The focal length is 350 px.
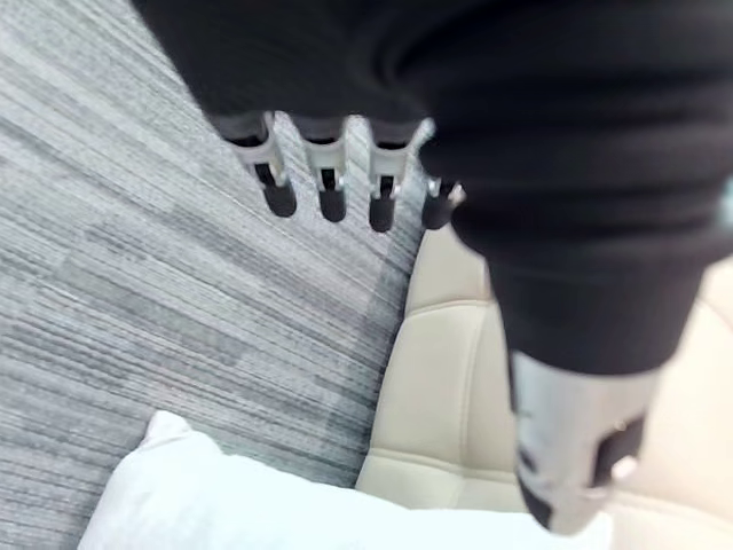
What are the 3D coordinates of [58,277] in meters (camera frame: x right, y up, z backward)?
(-0.317, 0.008, -0.346)

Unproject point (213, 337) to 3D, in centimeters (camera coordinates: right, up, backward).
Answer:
(-19.7, -6.3, -42.2)

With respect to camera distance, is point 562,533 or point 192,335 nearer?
point 562,533

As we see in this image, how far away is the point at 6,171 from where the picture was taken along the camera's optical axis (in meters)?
0.337

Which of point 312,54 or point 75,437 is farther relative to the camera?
point 75,437

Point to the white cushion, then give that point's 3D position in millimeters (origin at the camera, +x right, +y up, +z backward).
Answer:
(286, 504), at (-66, -164, -259)

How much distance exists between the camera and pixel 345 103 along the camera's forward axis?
0.074 m

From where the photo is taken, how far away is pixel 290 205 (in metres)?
0.173

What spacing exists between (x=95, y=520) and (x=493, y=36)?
41.0cm

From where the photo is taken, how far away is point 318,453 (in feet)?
1.536

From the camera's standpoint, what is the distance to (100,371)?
0.350 metres

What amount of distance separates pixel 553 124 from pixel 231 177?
506 mm

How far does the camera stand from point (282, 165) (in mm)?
142

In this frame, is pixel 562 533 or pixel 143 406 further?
pixel 143 406

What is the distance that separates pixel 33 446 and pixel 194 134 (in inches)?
15.11

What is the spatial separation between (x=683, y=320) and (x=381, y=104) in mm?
65

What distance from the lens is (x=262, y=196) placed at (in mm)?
501

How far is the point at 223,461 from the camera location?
322 millimetres
